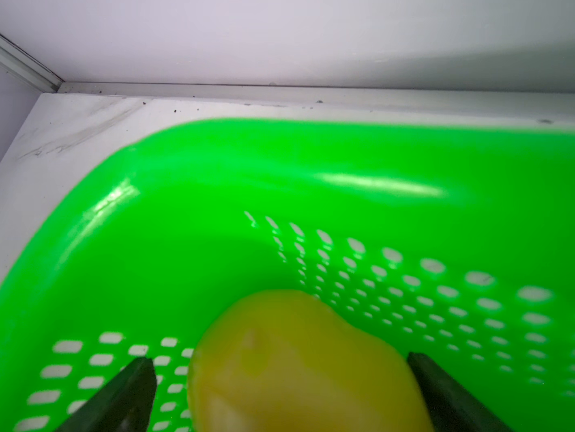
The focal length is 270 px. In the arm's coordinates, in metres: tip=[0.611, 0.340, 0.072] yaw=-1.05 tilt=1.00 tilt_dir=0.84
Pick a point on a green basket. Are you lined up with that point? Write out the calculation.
Green basket: pixel (155, 236)
Spot straight below the gripper: (273, 369)
Offset right in the image ≈ -0.024 m
Offset up in the image ≈ 0.037 m
Image right, in the arm's axes = (cos(yaw), sin(yaw)) = (cos(-1.05), sin(-1.05)) = (0.498, -0.867)
Image up, in the arm's axes = (-sin(yaw), cos(yaw)) = (0.867, 0.498)
Move = offset right * image right + offset up * image up = -0.024 * (0.498, -0.867) + 0.037 * (0.867, 0.498) = (0.020, 0.039) m
Goal = tip + move = (0.611, 0.340) + (0.020, 0.039) = (0.631, 0.379) m
Length of the move = sqrt(0.020^2 + 0.039^2) = 0.044 m
Lined up (within 0.02 m)? 0.044 >= 0.02, so no
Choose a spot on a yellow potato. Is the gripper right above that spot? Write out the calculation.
Yellow potato: pixel (303, 392)
Spot straight below the gripper: (273, 369)
Offset right in the image ≈ 0.015 m
Offset up in the image ≈ -0.005 m
Image right, in the arm's axes = (cos(yaw), sin(yaw)) = (cos(-1.05), sin(-1.05)) = (0.498, -0.867)
Image up, in the arm's axes = (-sin(yaw), cos(yaw)) = (0.867, 0.498)
Move = offset right * image right + offset up * image up = 0.015 * (0.498, -0.867) + (-0.005) * (0.867, 0.498) = (0.003, -0.015) m
Goal = tip + move = (0.611, 0.340) + (0.003, -0.015) = (0.614, 0.325) m
Length of the move = sqrt(0.003^2 + (-0.015)^2) = 0.015 m
Lined up (within 0.02 m)? 0.015 < 0.02, so yes
